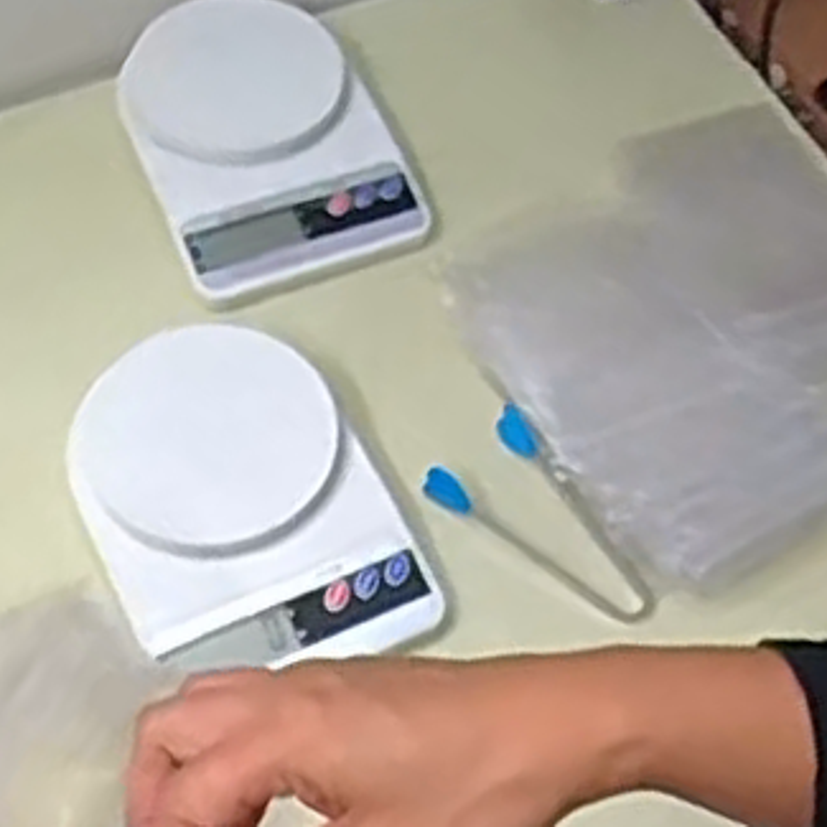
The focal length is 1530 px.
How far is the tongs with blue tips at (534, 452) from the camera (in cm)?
70.8
